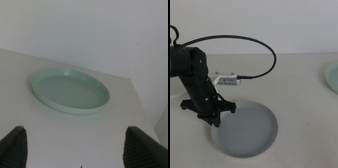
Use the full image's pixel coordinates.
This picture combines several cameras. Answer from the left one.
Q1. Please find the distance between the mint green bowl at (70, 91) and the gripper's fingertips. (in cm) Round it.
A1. Roughly 39 cm.

